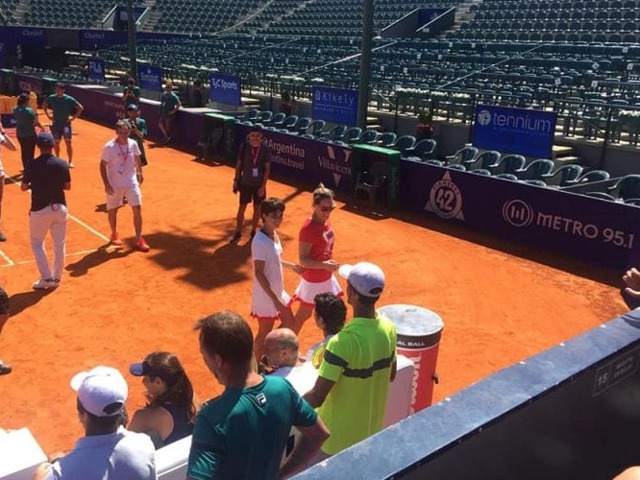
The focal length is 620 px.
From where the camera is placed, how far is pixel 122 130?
969 centimetres

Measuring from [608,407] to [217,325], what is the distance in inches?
80.9

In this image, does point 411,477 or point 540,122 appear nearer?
point 411,477

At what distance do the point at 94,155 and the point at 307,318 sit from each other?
1412 centimetres

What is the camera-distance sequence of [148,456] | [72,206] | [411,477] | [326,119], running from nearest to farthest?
1. [411,477]
2. [148,456]
3. [72,206]
4. [326,119]

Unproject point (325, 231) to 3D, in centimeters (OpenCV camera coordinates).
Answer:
(5, -8, 633)

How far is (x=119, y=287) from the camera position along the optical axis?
899 centimetres

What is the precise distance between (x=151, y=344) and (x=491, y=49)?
21061 mm

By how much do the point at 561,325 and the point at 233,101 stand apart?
685 inches

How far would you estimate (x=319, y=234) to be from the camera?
6.24m

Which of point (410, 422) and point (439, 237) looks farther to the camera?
point (439, 237)

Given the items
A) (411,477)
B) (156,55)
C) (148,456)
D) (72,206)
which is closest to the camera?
(411,477)

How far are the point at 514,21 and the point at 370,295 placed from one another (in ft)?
88.5

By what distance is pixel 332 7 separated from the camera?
39278 mm

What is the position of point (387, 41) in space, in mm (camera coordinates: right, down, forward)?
(3338, -9786, 30715)

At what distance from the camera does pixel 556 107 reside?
54.1 ft

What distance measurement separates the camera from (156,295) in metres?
8.77

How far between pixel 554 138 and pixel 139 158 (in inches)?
428

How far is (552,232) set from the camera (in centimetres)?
1128

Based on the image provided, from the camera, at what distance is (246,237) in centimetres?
1145

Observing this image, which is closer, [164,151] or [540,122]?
[540,122]

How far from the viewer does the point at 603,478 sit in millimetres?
3379

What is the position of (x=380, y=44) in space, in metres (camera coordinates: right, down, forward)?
(2.95, -9.60, 30.57)
